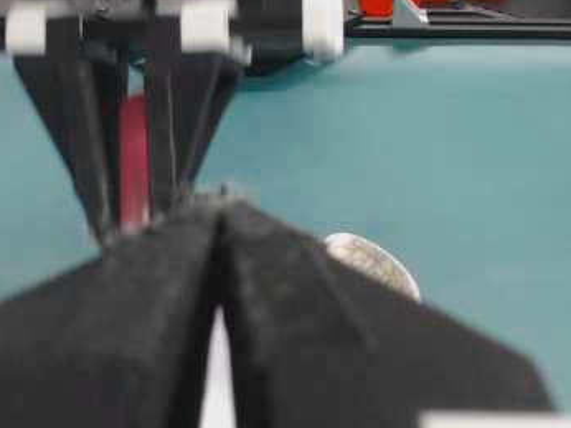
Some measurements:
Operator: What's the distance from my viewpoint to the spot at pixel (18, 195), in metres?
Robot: 0.623 m
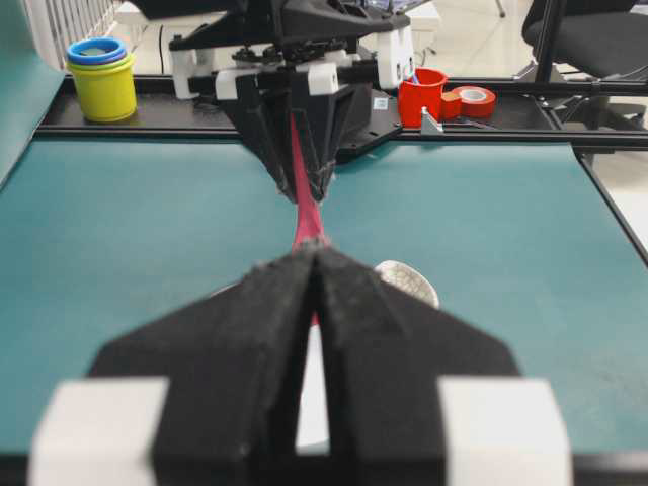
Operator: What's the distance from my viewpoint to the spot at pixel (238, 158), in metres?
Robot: 0.768 m
